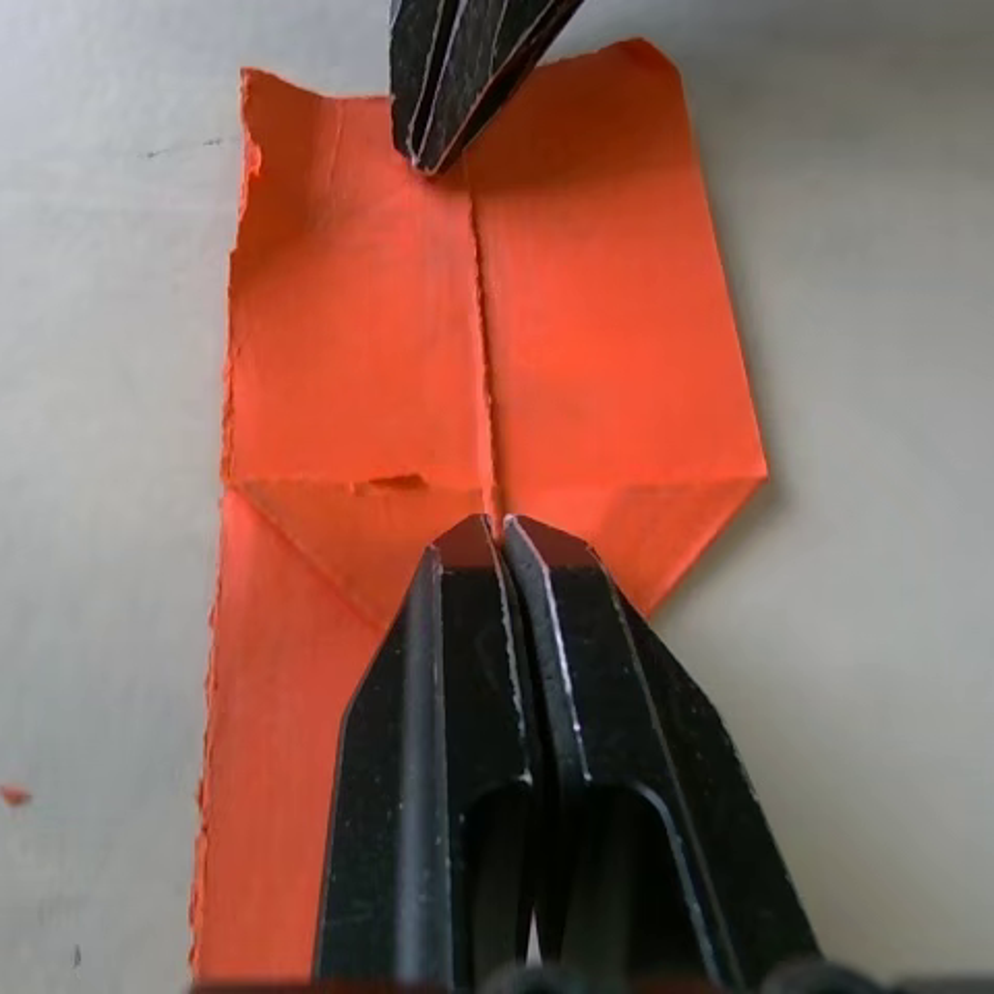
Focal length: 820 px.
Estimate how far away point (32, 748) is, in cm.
9.6
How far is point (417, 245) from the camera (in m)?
0.12
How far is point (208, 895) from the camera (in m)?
0.09
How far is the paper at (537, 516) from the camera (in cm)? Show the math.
Physical span: about 6.5 cm
Edge pixels: (225, 498), (721, 527)
Apparent span = sqrt((721 - 225)^2 + (527 - 498)^2) = 497 px
Distance from the camera = focal length * physical span / apparent span = 820 * 6.5 / 497 = 10.7 cm
